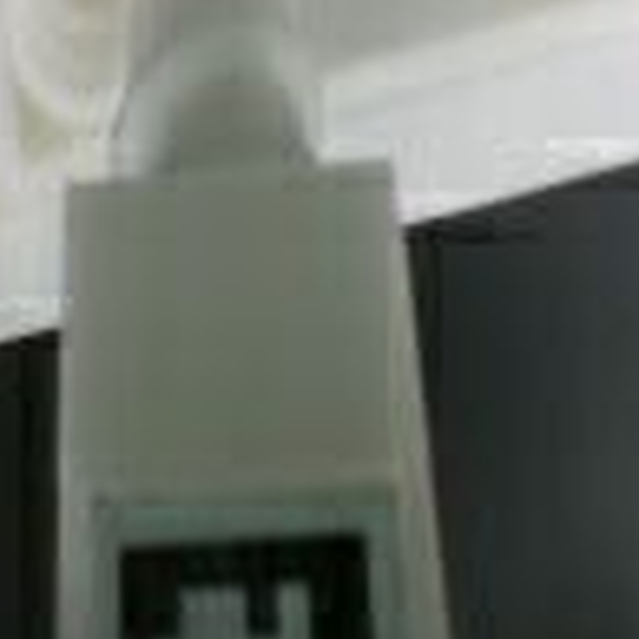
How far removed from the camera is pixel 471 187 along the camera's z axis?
0.240m

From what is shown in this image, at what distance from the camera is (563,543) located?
34.0 centimetres

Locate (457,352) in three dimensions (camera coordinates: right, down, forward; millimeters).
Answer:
(38, 5, 299)

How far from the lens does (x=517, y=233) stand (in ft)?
0.940

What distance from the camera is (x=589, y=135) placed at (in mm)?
241

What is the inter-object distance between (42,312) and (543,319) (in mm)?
143

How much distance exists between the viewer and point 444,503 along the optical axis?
0.323 metres

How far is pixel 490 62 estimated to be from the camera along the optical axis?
22.9cm

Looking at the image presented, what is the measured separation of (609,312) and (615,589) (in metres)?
0.073

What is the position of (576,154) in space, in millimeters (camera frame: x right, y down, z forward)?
(56, -20, 242)

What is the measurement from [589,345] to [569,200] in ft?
0.108

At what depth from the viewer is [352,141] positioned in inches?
9.09

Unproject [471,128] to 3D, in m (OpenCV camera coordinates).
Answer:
(0.033, -0.023, 0.234)

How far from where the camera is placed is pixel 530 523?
33.4cm

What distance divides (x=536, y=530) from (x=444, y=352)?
0.059 m

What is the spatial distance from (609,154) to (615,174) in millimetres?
44

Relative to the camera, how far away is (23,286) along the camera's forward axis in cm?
22.9
